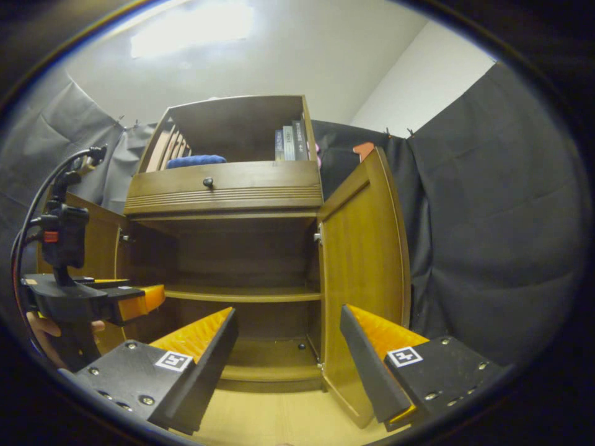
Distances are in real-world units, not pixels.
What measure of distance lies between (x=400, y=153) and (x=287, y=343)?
146.2 cm

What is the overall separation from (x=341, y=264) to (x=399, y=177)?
105.9 cm

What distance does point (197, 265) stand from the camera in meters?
0.76

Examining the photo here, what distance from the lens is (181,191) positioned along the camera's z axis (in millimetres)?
459

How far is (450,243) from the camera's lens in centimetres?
82.2

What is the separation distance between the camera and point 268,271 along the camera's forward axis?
80.7 centimetres

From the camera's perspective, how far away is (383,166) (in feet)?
0.67

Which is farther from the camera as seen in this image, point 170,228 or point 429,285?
point 429,285

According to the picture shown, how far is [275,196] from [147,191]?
376 mm

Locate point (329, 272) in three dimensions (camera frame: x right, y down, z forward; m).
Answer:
(0.071, 0.123, 0.417)

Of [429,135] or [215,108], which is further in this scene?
[429,135]

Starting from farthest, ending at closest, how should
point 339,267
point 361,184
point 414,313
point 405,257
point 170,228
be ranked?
point 414,313
point 170,228
point 339,267
point 361,184
point 405,257

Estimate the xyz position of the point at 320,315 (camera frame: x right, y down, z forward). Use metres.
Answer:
(0.068, 0.297, 0.503)

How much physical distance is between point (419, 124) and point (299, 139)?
1128 millimetres

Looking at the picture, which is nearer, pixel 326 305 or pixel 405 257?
pixel 405 257

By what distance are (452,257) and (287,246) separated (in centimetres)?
87.1

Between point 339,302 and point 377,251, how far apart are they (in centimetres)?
17.9

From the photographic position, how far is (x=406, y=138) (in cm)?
127.6

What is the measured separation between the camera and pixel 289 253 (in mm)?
838

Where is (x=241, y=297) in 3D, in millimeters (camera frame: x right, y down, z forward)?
(-140, 213, 454)

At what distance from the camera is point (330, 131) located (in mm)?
1164

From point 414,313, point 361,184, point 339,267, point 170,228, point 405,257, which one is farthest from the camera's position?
point 414,313

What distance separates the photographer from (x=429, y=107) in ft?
3.14
